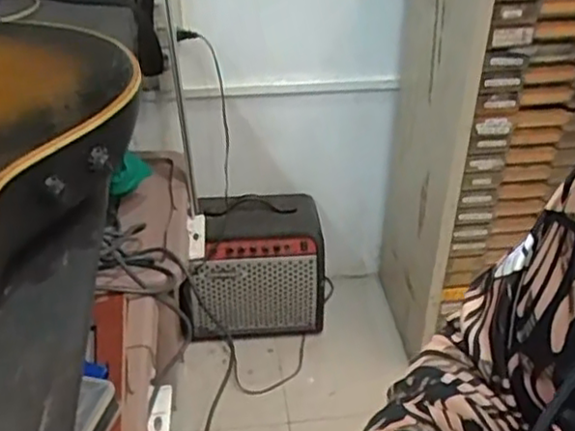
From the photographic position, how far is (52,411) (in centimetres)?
44.6

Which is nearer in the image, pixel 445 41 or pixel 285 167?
pixel 445 41

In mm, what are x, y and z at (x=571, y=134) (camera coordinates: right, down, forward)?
(477, -135, 1153)

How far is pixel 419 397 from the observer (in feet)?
1.251

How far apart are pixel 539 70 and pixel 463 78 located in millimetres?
117

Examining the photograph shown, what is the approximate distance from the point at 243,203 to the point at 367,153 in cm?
31.8

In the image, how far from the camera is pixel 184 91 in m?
1.370

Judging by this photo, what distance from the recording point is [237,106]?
137.9cm

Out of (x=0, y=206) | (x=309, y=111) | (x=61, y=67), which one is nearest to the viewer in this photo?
(x=0, y=206)

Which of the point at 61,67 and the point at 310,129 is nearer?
the point at 61,67

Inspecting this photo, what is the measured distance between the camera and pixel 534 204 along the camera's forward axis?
1234 millimetres

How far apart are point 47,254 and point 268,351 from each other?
101.0 centimetres

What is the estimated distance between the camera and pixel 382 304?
162.7 cm

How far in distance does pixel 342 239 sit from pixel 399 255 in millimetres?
172

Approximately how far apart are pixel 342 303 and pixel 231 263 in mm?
334

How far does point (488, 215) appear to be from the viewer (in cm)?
123.2

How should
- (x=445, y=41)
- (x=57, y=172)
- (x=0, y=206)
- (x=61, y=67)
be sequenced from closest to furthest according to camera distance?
(x=0, y=206) → (x=57, y=172) → (x=61, y=67) → (x=445, y=41)

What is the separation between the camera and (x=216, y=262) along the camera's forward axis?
56.15 inches

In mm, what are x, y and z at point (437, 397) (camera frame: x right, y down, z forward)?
(82, 100, 378)

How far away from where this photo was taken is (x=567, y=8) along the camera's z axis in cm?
103.0

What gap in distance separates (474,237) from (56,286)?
0.881 m

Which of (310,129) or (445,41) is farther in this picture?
(310,129)

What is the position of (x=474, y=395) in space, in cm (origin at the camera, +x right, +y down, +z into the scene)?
(10.4, 10.1, 38.4)
